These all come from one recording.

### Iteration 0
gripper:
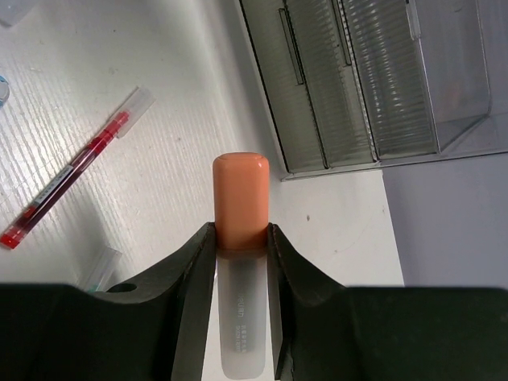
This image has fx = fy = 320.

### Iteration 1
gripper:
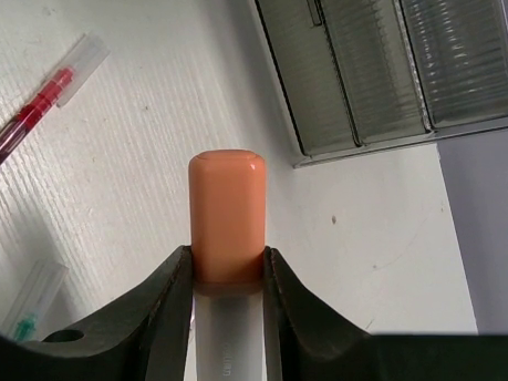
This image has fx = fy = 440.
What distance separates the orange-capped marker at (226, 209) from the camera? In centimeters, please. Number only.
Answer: 12.8
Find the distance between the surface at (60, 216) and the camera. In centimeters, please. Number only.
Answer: 21.9
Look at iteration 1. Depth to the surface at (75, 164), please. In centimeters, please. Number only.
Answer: 22.7
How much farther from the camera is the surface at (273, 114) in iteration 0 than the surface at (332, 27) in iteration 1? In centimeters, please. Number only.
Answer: 5.3
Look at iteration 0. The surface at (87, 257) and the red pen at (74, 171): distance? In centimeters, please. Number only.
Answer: 5.9
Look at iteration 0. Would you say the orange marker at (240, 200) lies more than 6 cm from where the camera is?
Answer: Yes
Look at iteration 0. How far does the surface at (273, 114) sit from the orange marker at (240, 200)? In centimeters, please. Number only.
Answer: 22.4
